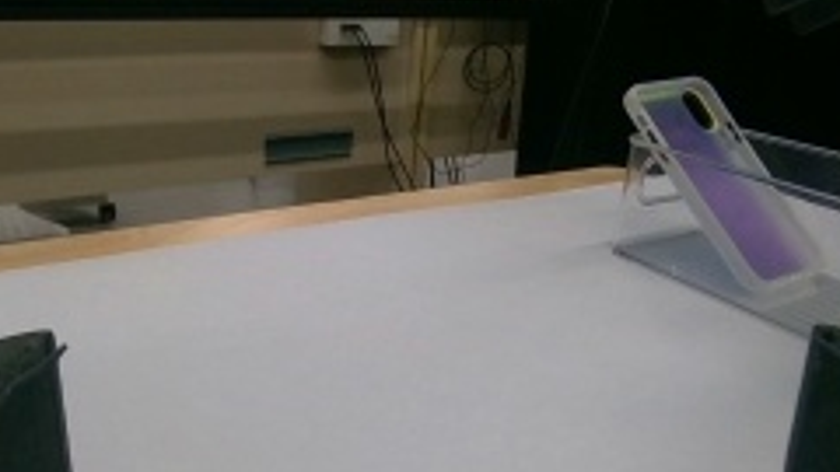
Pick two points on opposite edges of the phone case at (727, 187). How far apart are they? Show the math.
Physical span ~ 15.3 cm
Opposite edges: (655, 80), (795, 289)
Span in the image = sqrt((795 - 655)**2 + (289 - 80)**2) = 252 px
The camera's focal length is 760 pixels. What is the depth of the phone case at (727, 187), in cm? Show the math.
Depth = focal length * physical span / span in the image = 760 * 15.3 / 252 = 46.1 cm
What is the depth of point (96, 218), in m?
2.045
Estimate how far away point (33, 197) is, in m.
1.409
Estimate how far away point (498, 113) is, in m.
1.805
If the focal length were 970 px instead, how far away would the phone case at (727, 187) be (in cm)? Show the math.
Depth = focal length * physical span / span in the image = 970 * 15.3 / 252 = 58.9 cm
